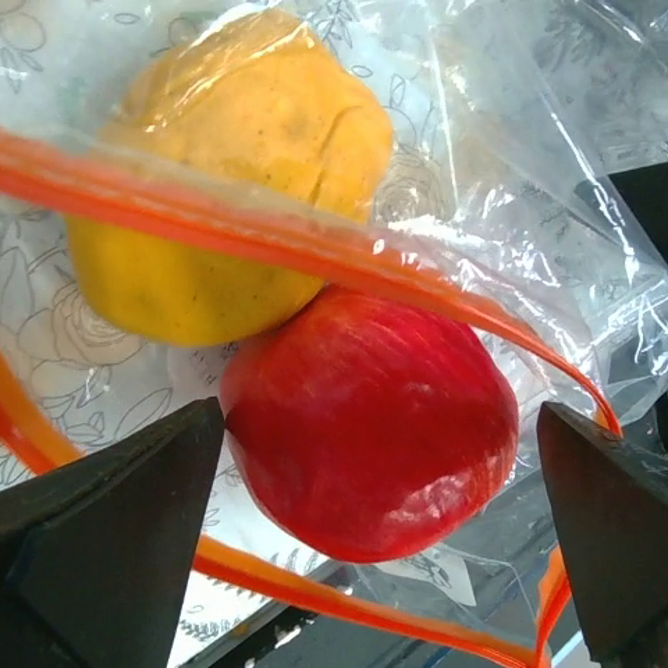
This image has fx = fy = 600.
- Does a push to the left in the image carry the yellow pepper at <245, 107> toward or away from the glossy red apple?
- away from
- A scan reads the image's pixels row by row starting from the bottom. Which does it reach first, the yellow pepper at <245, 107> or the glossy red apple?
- the glossy red apple
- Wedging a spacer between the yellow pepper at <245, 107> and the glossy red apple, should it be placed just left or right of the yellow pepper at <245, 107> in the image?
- right
